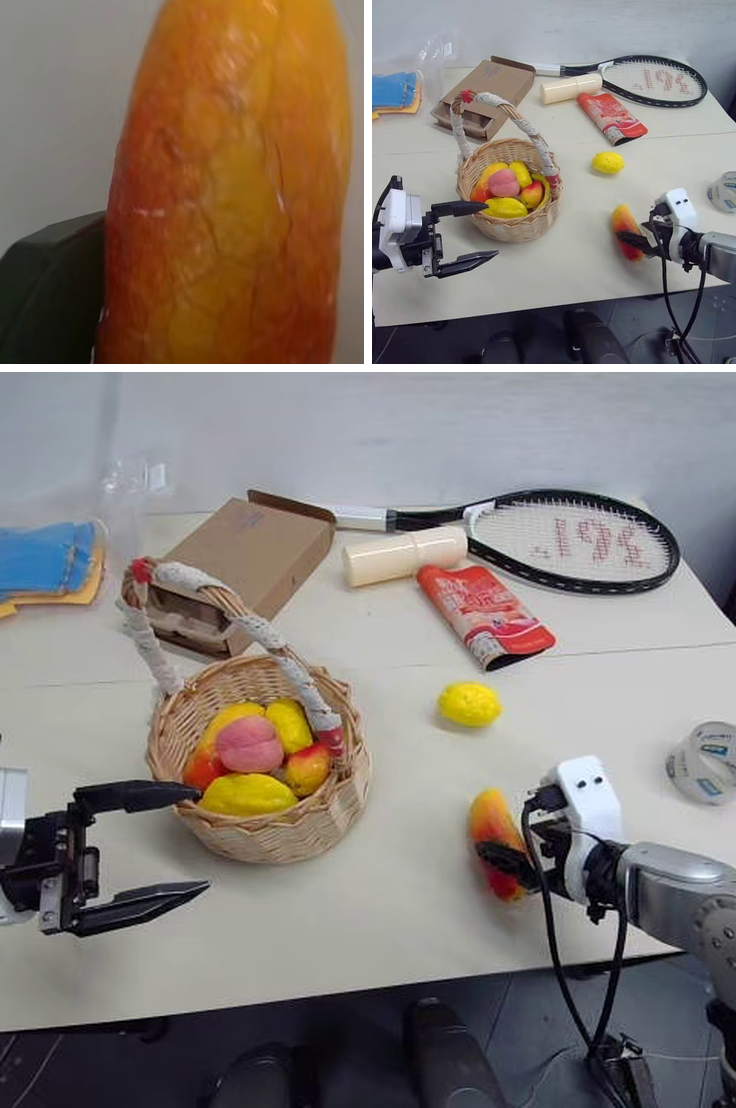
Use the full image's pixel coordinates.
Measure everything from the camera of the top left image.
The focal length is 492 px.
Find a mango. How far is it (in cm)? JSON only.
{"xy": [225, 222], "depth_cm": 6.7}
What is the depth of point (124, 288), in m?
0.071
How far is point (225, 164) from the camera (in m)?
0.068
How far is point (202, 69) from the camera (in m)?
0.070
